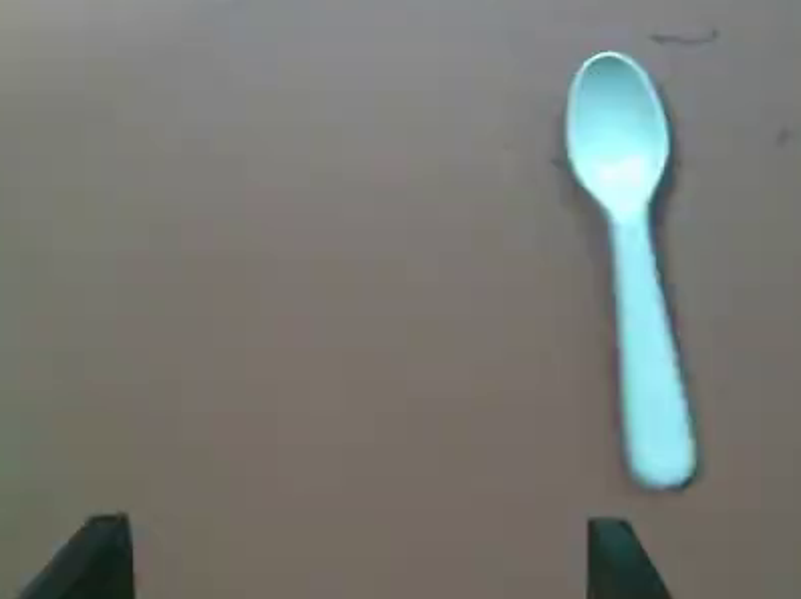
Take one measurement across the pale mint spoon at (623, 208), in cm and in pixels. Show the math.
Real span: about 15.3 cm
Endpoints: (610, 52), (647, 485)
Span in the image = sqrt((647 - 610)^2 + (485 - 52)^2) = 435 px
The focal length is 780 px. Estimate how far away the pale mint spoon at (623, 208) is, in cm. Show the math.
Distance = focal length * real span / span in the image = 780 * 15.3 / 435 = 27.4 cm
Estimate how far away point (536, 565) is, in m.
0.301
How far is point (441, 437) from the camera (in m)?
0.305
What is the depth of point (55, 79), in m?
0.335
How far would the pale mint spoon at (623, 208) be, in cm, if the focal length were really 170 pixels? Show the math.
Distance = focal length * real span / span in the image = 170 * 15.3 / 435 = 6.0 cm
